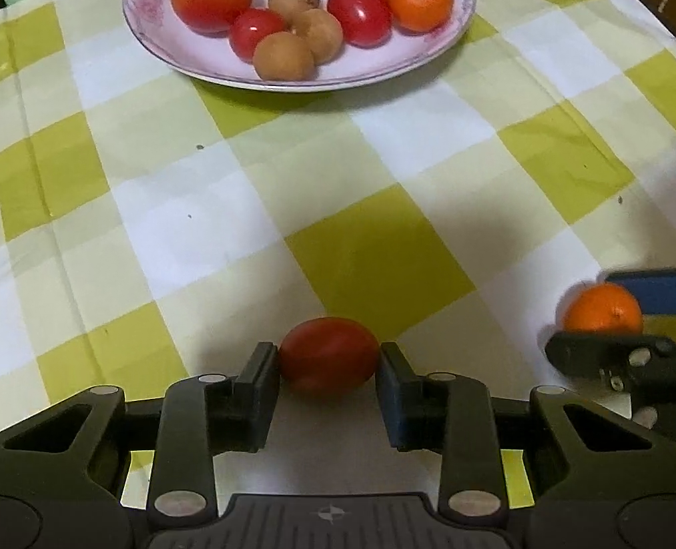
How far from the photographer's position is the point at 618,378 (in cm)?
14.1

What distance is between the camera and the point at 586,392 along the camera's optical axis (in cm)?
17.6

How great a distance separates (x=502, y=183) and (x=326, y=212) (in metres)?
0.080

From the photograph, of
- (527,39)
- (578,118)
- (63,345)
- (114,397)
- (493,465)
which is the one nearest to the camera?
(493,465)

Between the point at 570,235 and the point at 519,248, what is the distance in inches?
1.09

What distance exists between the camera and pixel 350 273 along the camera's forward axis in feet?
0.635

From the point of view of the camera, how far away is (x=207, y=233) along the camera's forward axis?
0.644ft

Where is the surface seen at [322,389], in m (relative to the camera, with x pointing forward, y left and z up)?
(0.146, 0.004, -0.034)

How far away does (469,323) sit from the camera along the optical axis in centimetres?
18.8

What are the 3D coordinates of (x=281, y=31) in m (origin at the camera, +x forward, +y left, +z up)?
(0.198, 0.024, 0.105)

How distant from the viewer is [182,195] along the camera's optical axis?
0.202 meters

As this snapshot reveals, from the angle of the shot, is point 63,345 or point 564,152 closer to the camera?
point 63,345

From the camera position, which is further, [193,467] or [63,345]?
[63,345]

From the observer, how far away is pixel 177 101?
0.728 ft

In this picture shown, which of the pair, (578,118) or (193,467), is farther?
(578,118)

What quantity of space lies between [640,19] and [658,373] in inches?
11.07

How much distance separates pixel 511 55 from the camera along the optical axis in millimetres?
245

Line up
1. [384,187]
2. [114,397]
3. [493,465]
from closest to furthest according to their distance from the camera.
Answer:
[493,465] < [114,397] < [384,187]

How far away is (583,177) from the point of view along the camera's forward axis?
8.52 inches

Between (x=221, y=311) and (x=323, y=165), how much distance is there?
3.02 inches

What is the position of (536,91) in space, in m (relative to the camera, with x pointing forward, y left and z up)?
(0.236, -0.106, 0.095)

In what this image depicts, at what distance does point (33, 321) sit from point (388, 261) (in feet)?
0.481
